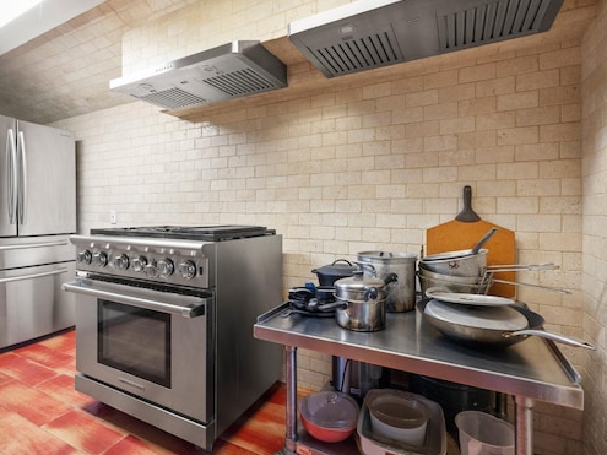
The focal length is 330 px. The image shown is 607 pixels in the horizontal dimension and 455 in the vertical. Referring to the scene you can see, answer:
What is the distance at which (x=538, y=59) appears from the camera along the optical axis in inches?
65.0

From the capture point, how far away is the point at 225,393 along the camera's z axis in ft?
5.36

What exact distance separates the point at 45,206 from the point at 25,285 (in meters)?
0.71

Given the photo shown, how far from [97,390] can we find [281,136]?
1.93 m

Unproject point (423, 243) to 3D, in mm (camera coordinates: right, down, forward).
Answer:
(652, 89, 1853)

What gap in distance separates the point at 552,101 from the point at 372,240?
3.52 feet

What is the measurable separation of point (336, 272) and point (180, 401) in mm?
1002

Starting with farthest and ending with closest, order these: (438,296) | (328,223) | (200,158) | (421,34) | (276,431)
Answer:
(200,158), (328,223), (276,431), (421,34), (438,296)

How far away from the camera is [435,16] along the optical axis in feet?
4.40

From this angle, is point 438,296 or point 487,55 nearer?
point 438,296

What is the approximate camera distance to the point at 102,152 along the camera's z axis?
3.11 m

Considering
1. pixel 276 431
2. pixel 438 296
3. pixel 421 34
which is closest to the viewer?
pixel 438 296

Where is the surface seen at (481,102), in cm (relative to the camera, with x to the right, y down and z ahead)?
(90, -64, 176)

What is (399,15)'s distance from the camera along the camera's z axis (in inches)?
51.8

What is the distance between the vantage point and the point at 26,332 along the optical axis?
267 cm

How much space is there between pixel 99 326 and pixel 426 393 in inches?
70.9

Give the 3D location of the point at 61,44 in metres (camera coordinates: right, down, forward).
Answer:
(-2.02, -1.52, 2.60)

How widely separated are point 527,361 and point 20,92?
181 inches

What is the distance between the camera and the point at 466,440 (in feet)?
4.04

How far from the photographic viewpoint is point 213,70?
1.78 meters

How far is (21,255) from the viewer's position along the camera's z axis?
104 inches

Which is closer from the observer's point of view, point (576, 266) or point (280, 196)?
point (576, 266)

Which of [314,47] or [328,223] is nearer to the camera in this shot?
[314,47]
